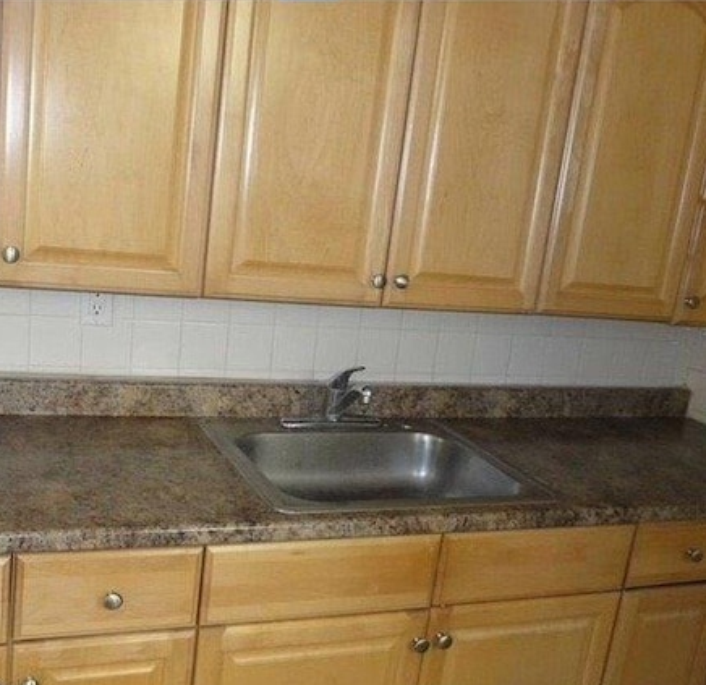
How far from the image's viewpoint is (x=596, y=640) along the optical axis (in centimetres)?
181

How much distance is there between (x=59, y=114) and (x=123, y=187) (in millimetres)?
160

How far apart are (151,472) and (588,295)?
3.38 feet

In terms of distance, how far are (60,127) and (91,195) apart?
0.12 metres

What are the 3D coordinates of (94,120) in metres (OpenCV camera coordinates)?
(-0.45, -0.39, 1.59)

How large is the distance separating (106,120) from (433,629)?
43.4 inches

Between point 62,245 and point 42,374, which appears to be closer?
point 62,245

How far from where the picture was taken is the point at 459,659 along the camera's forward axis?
170 centimetres

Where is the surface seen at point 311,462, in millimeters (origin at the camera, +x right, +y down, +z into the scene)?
(-96, 280, 2060)

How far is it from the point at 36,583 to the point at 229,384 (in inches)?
29.9

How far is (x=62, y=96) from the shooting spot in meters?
1.56

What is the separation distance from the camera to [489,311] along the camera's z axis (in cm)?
194

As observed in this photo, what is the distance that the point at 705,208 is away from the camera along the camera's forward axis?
80.5 inches

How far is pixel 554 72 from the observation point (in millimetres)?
1853

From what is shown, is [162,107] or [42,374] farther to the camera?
[42,374]

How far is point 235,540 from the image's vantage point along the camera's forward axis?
4.83ft

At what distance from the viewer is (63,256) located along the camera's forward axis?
5.32 ft

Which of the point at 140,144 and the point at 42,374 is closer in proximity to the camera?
the point at 140,144

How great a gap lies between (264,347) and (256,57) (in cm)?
70

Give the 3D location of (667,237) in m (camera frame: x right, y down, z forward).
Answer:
(0.71, -0.24, 2.04)

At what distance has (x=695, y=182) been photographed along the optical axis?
2023 mm
